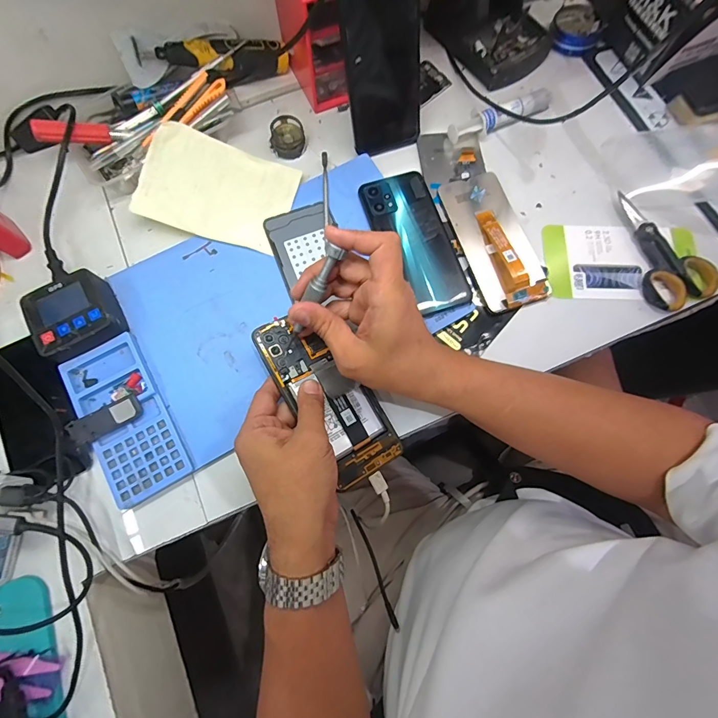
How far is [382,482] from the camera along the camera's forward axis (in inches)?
13.42

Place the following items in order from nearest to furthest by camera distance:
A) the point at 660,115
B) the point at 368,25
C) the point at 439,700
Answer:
the point at 439,700 < the point at 368,25 < the point at 660,115

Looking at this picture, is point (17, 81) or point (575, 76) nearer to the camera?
point (17, 81)

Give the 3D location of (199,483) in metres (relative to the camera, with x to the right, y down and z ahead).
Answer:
(-0.145, 0.113, 0.351)

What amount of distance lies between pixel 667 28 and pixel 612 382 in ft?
1.503

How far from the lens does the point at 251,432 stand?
0.980 ft

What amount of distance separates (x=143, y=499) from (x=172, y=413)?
77 mm

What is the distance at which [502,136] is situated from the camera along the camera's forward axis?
46.2 centimetres

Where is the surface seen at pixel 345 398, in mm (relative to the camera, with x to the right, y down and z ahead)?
(-12, 36, 352)

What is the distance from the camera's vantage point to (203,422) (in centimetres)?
36.2

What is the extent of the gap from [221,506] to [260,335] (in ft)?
0.513

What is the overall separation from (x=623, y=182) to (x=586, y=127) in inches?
3.39

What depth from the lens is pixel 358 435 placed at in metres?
0.346

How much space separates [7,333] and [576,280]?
590 mm

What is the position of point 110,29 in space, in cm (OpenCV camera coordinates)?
(-25.1, -33.3, 39.2)

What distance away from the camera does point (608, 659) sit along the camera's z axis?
0.210 meters

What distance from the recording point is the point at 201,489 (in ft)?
1.151

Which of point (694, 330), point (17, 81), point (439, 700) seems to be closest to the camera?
point (439, 700)

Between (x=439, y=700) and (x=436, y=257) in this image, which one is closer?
(x=439, y=700)

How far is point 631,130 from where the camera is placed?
0.467 meters

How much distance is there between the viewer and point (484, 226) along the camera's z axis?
1.372ft

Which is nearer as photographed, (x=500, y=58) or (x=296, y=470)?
(x=296, y=470)

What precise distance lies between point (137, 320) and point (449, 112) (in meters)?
0.430
